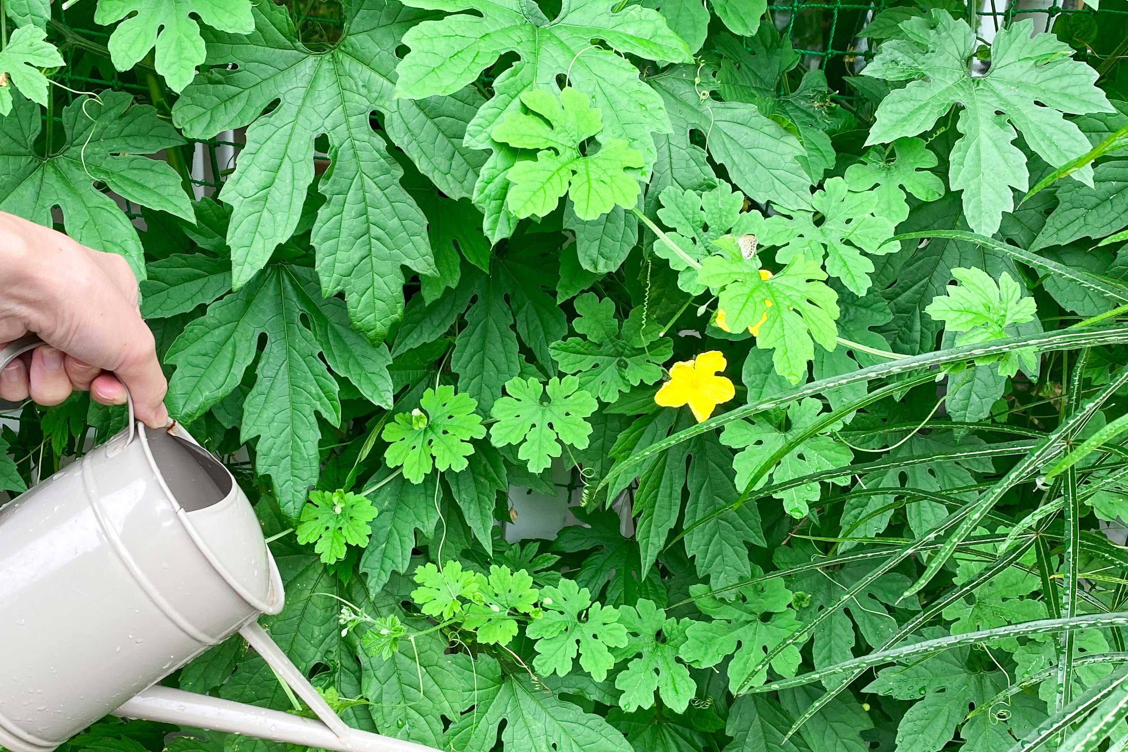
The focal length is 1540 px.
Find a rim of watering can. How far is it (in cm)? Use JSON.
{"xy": [196, 534], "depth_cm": 71.5}
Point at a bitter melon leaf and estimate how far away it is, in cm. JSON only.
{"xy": [286, 155], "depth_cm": 77.0}
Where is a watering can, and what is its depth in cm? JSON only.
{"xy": [120, 605], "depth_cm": 72.2}
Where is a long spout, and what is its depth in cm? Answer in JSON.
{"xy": [303, 732], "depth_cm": 80.6}
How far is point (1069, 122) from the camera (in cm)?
79.6
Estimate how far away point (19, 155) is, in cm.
78.3
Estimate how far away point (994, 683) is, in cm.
94.6
